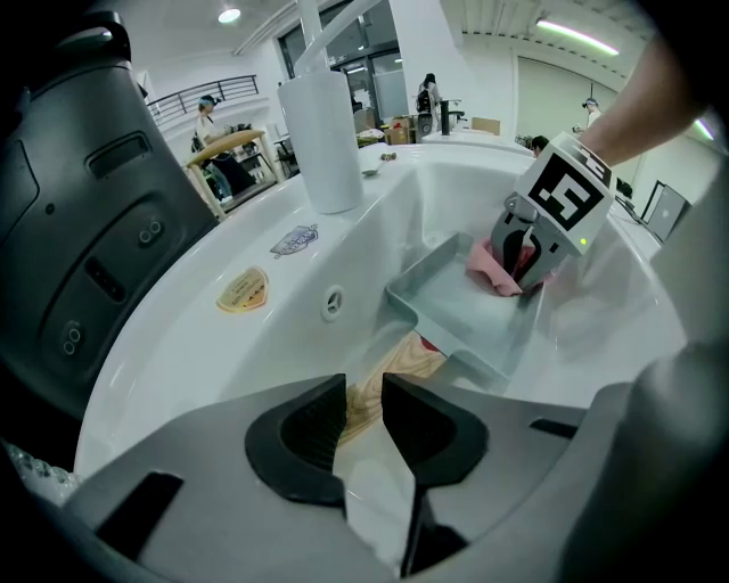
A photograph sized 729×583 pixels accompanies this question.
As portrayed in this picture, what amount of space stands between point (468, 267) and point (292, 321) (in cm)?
26.0

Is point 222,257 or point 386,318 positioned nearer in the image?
point 222,257

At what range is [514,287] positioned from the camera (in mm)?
194

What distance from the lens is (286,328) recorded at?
9.6 cm

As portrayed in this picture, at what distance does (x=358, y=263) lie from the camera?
14.6cm

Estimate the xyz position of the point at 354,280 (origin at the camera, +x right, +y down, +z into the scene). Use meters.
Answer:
(-0.010, -0.009, 0.146)

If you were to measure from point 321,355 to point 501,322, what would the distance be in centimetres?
21.6

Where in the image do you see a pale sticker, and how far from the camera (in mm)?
[297,240], 129 mm

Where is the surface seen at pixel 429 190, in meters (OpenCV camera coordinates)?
(0.112, -0.177, 0.266)

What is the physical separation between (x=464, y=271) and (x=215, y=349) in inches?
12.09

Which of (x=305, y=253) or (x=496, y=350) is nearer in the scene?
(x=305, y=253)

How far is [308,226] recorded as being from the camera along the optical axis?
0.141m

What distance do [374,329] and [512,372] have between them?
0.163m

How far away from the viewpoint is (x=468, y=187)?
9.22 inches

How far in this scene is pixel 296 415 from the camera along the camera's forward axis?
5.8 centimetres

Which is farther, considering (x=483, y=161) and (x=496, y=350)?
(x=483, y=161)

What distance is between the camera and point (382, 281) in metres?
0.190

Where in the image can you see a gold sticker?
[242, 290]

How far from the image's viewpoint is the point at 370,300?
0.575ft
